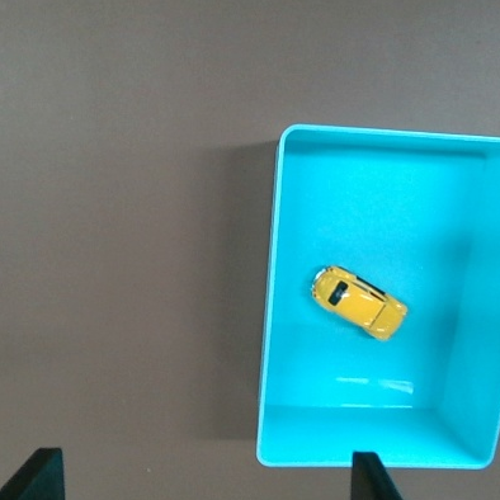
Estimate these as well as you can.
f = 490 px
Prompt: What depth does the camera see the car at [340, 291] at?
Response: 0.501 meters

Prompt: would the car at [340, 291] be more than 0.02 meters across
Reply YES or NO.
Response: YES

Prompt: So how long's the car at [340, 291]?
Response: 0.104 meters

